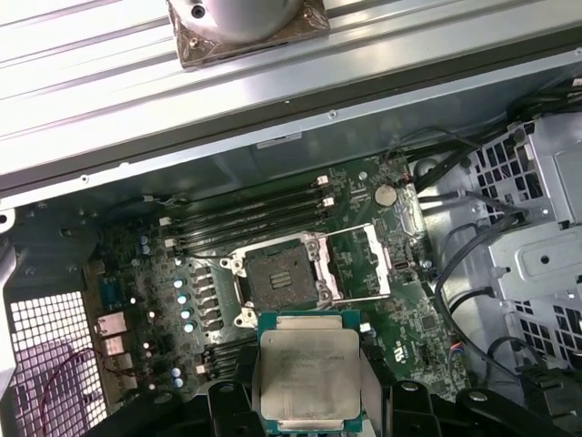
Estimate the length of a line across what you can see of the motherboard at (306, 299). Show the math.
True size ≈ 29.6 cm
Edges: (104, 342), (434, 272)
Size in the image = √((434 − 104)² + (342 − 272)²) = 337 px
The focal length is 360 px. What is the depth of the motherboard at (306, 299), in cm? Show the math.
Distance from the camera = focal length × true size ÷ size in the image = 360 × 29.6 ÷ 337 = 31.6 cm
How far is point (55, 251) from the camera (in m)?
0.246
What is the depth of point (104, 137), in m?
0.372
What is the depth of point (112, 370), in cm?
31.1
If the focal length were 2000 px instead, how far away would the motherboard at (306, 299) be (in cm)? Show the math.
Distance from the camera = focal length × true size ÷ size in the image = 2000 × 29.6 ÷ 337 = 175.7 cm
